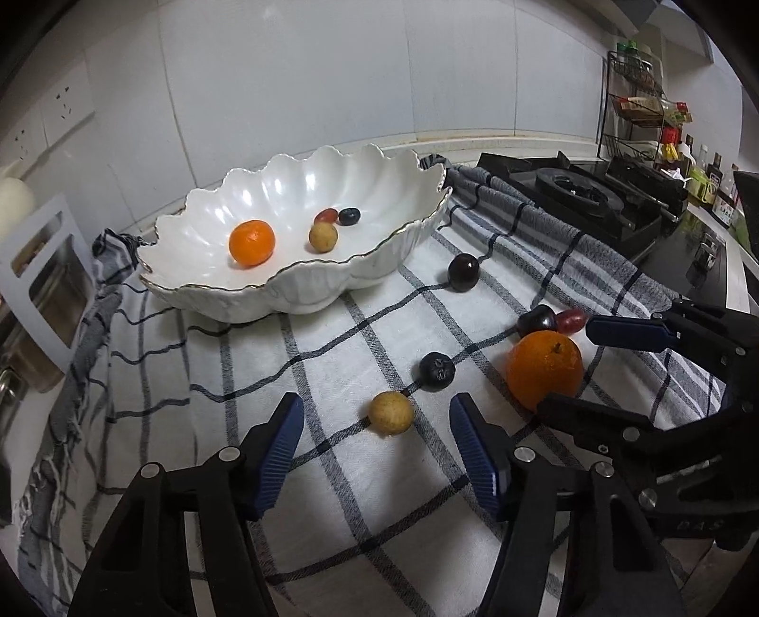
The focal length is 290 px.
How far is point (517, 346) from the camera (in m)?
0.15
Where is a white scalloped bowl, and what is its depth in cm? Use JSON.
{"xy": [190, 271], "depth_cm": 22.2}
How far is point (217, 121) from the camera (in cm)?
26.1
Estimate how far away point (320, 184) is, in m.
0.33
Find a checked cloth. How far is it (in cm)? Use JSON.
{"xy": [375, 526], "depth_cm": 11.3}
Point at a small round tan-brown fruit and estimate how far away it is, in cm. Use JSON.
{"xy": [391, 414], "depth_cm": 13.7}
